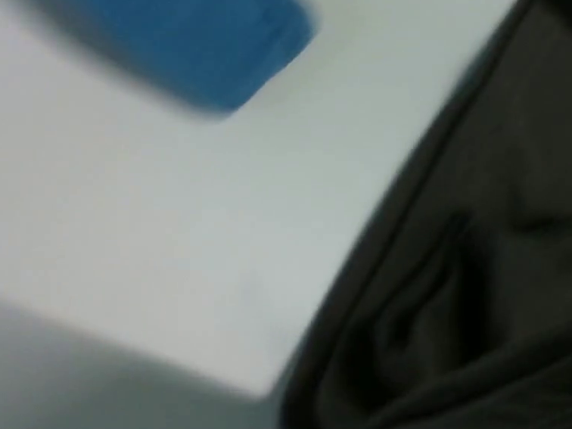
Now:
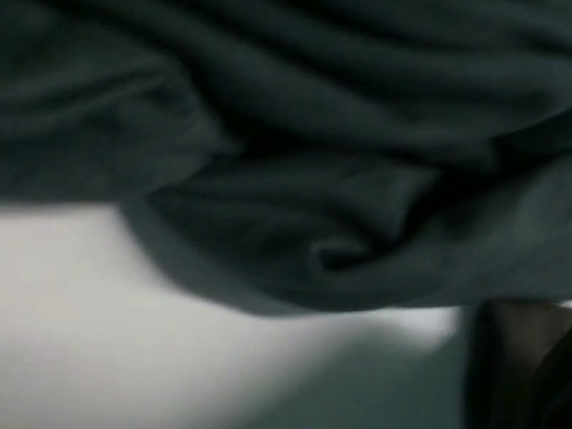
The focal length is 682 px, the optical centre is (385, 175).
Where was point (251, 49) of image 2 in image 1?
out of view
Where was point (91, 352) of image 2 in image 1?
out of view
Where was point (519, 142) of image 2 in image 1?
out of view
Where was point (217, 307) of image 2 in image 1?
out of view
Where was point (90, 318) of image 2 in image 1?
out of view
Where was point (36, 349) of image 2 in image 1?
out of view
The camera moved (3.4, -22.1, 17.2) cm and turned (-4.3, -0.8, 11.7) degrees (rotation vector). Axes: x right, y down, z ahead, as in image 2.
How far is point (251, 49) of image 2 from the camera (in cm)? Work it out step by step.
In image 1: out of view, so can't triangulate
Depth: about 10.8 cm
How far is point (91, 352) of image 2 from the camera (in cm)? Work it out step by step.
In image 1: out of view, so can't triangulate
Depth: about 11.5 cm
